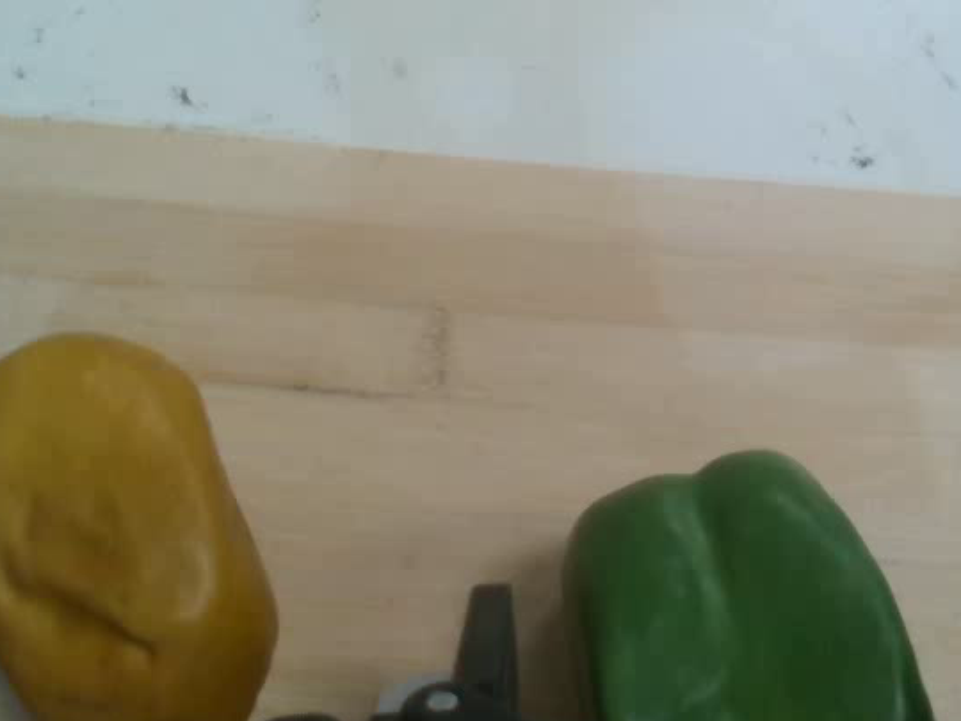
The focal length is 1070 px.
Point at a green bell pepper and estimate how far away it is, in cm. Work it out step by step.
Pixel: (746, 645)
Edges: (588, 681), (890, 593)
Apparent size = sqrt((890 - 588)**2 + (681 - 593)**2) = 315 px
Actual size ~ 5.9 cm
Distance = focal length * actual size / apparent size = 1070 * 5.9 / 315 = 20.0 cm
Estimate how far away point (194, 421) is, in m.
0.22
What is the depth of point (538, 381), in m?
0.28
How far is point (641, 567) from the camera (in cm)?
19.7
